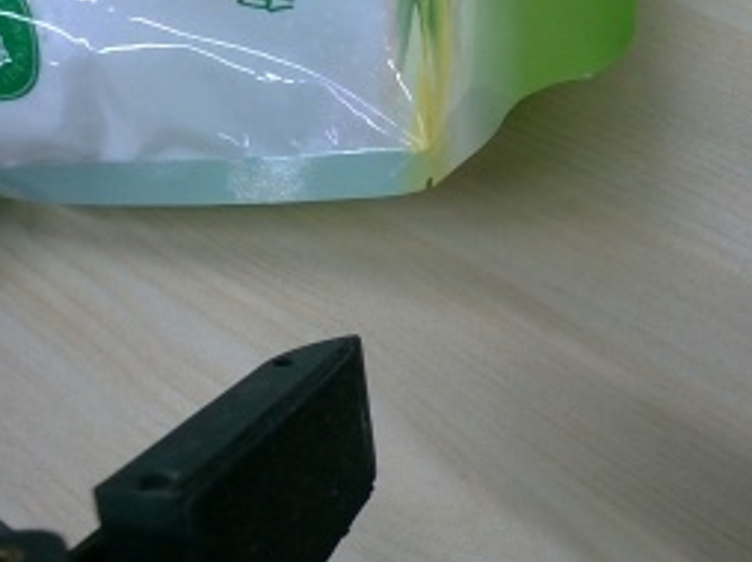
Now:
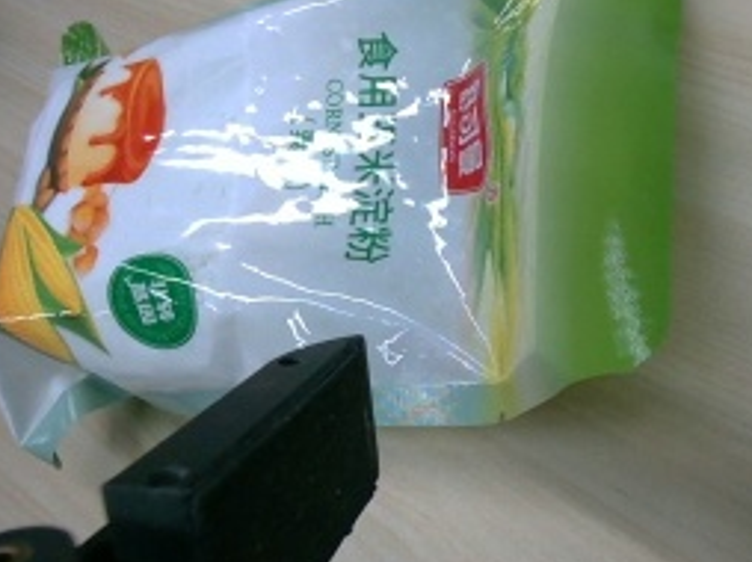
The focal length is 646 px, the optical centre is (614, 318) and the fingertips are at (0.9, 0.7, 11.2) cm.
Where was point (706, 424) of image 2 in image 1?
[650, 219]
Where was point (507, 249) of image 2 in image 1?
[438, 1]
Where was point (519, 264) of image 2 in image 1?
[453, 10]
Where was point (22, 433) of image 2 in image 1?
out of view
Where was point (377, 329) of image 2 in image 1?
[277, 88]
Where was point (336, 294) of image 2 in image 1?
[224, 43]
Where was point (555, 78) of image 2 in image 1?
out of view
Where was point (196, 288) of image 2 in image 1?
[38, 25]
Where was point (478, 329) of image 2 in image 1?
[403, 90]
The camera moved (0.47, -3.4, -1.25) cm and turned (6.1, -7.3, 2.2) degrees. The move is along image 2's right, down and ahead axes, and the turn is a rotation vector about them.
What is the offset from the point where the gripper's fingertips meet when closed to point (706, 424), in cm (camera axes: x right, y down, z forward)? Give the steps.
In image 1: (650, 219)
Lens distortion: small
Without the rotation = (650, 219) rotated by (-6.1, 7.3, -2.2) degrees = (730, 285)
Disparity in y = 285 - 424 = -139 px
Pixels from centre = 285 - 318 = -33 px
Depth = (focal length * move down - pixels from centre * move ahead) / disparity = (646 * (-3.4) - (-33) * (-1.25)) / (-139) = (-2196.4 - 41.25) / (-139) = -2237.65 / (-139) = 16.1 cm
Right of the camera = (x - centre x) * depth / focal length = (706 - 614) * 16.1 / 646 = 2.3 cm
Down from the camera = (y - centre y) * depth / focal length = (424 - 318) * 16.1 / 646 = 2.6 cm
From the fingertips = (right, down, depth) - fingertips = (2.3, 2.6, 16.1) - (0.9, 0.7, 11.2) = (1.4, 1.9, 4.9) cm
Between the fingers? no
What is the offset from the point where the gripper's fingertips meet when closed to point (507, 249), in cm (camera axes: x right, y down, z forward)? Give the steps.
In image 1: (438, 1)
Lens distortion: small
Without the rotation = (438, 1) rotated by (-6.1, 7.3, -2.2) degrees = (520, 94)
Disparity in y = 94 - 249 = -155 px
Pixels from centre = 94 - 318 = -224 px
Depth = (focal length * move down - pixels from centre * move ahead) / disparity = (646 * (-3.4) - (-224) * (-1.25)) / (-155) = (-2196.4 - 280) / (-155) = -2476.4 / (-155) = 16.0 cm
Right of the camera = (x - centre x) * depth / focal length = (507 - 614) * 16.0 / 646 = -2.7 cm
Down from the camera = (y - centre y) * depth / focal length = (249 - 318) * 16.0 / 646 = -1.7 cm
From the fingertips = (right, down, depth) - fingertips = (-2.7, -1.7, 16.0) - (0.9, 0.7, 11.2) = (-3.6, -2.4, 4.8) cm
Between the fingers? no
